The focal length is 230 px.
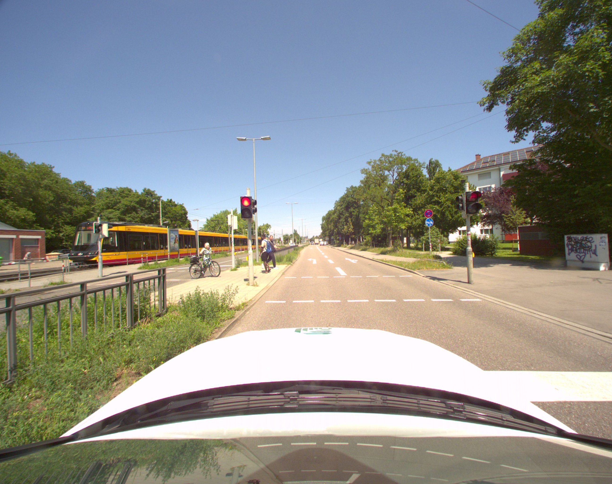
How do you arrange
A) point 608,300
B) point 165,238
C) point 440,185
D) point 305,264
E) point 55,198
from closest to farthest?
point 608,300
point 305,264
point 165,238
point 440,185
point 55,198

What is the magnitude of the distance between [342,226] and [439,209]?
107 ft

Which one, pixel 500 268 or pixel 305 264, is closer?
pixel 500 268

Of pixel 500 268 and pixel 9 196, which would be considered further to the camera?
pixel 9 196

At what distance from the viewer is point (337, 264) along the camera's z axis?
14868mm

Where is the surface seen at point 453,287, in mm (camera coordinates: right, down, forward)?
(4555, 1482, 7274)

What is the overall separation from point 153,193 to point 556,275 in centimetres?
6883

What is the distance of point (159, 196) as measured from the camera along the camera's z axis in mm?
55797

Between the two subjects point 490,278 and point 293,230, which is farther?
point 293,230

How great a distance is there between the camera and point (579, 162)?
1141cm

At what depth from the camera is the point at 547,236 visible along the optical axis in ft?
38.9

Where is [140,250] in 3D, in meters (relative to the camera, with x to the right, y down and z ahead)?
(-14.16, 0.80, 19.09)

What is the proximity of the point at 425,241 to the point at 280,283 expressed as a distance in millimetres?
23152

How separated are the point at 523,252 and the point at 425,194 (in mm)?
15301

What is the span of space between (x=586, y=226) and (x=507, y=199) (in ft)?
60.9

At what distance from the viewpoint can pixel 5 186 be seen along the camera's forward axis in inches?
1708

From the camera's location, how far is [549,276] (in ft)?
25.3

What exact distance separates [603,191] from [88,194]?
95129mm

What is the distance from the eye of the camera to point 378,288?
7268 mm

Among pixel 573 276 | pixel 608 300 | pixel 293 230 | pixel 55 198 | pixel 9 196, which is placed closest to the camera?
pixel 608 300

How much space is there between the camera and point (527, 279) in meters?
7.41

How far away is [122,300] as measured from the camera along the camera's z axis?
3798 mm

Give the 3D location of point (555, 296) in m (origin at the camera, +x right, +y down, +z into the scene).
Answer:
(6.00, 1.36, 5.60)
